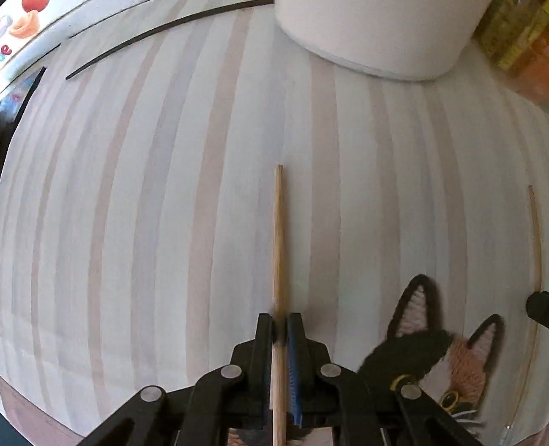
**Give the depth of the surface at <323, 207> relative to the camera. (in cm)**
around 14.2 centimeters

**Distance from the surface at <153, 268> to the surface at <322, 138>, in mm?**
around 127 millimeters

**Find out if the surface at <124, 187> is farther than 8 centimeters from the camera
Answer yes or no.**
yes

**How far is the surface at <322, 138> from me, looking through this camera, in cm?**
around 15.0 centimeters

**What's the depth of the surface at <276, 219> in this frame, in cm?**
around 13.8 centimeters

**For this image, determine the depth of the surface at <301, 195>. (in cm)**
around 14.3 centimeters

